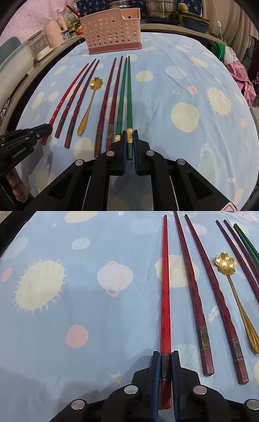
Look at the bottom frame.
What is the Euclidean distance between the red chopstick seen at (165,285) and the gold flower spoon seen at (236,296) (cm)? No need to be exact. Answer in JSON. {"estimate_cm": 7}
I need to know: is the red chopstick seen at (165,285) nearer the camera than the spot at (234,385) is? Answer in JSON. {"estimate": false}
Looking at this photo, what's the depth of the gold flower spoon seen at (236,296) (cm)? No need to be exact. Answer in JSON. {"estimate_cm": 15}
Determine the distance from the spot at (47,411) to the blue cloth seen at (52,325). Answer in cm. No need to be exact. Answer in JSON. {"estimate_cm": 7}
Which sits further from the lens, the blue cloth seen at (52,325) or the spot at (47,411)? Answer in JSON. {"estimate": "blue cloth seen at (52,325)"}
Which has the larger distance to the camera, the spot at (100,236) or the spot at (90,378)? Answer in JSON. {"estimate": "spot at (100,236)"}
